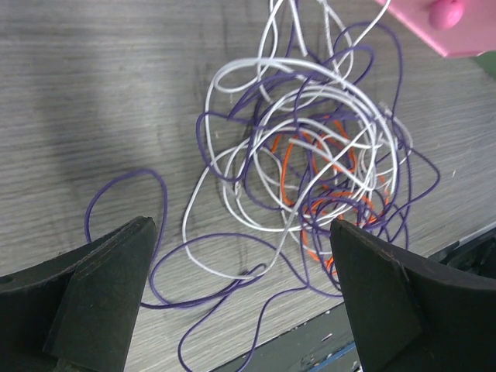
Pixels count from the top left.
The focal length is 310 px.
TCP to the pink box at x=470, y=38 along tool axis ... 5.8 in
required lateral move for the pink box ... right
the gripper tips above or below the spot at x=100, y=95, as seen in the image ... below
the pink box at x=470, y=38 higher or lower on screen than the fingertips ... higher
